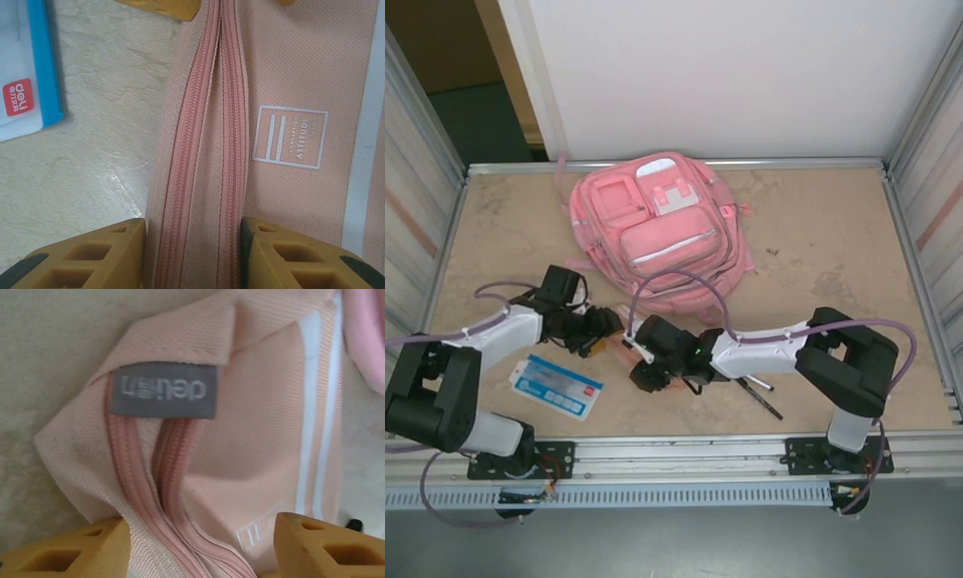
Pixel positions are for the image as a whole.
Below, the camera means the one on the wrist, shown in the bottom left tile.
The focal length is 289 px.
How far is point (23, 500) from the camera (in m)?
0.08
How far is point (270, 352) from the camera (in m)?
0.10
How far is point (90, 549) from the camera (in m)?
0.07
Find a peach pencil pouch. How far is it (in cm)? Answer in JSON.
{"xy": [243, 446], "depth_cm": 10.9}
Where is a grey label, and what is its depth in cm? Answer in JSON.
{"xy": [164, 390], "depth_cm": 6.8}
